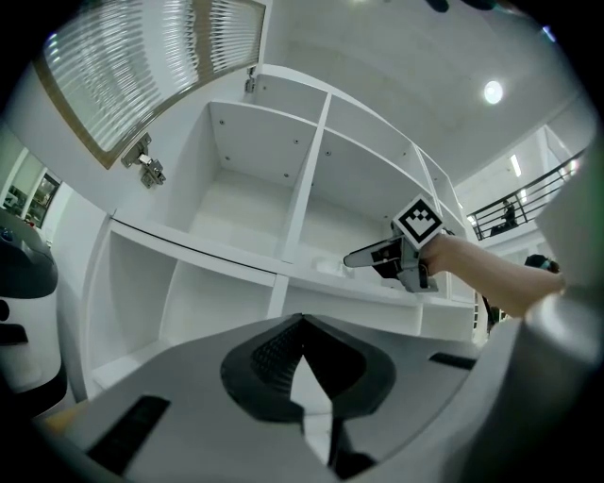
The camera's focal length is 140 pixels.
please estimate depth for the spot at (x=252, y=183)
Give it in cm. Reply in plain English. The scene depth at the spot at (x=252, y=183) is 45.2 cm.
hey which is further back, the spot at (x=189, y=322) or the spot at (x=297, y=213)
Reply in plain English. As for the spot at (x=189, y=322) and the spot at (x=297, y=213), the farther away is the spot at (x=189, y=322).
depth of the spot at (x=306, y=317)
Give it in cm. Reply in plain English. The depth of the spot at (x=306, y=317) is 10.5 cm.
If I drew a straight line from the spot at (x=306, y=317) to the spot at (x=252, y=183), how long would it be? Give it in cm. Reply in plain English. Between the spot at (x=306, y=317) and the spot at (x=252, y=183), the distance is 46.7 cm.
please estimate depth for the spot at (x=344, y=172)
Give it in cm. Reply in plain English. The camera sees the spot at (x=344, y=172) at a depth of 37.1 cm.
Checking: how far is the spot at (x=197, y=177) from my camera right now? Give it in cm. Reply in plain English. The distance from the camera to the spot at (x=197, y=177) is 32.3 cm.
